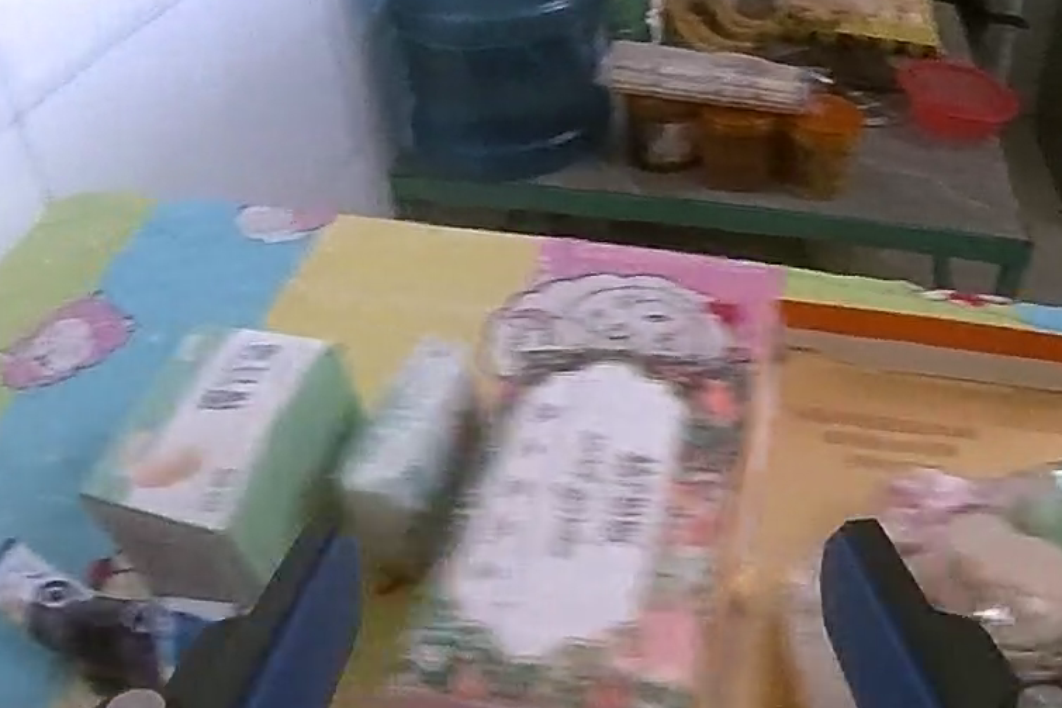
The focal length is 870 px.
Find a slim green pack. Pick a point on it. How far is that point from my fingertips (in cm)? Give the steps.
Where the fingertips would meet: pixel (605, 541), depth ≈ 12.9 cm
Slim green pack: pixel (412, 448), depth ≈ 28.4 cm
Ahead = object depth - fingertip depth = 28.4 - 12.9 = 15.5 cm
Right of the fingertips ≈ -6.3 cm
Down from the fingertips ≈ 1.2 cm
Straight-line distance = √(ahead² + right² + down²) = √(15.5² + (-6.3)² + 1.2²) = 16.8 cm
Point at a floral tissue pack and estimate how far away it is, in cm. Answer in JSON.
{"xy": [581, 560], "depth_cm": 23.9}
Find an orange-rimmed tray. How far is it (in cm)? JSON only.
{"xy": [913, 418], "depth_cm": 34.9}
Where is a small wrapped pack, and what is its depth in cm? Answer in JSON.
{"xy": [75, 610], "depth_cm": 25.3}
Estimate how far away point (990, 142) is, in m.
1.09
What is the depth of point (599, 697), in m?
0.21
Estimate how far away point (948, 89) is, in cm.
114.8
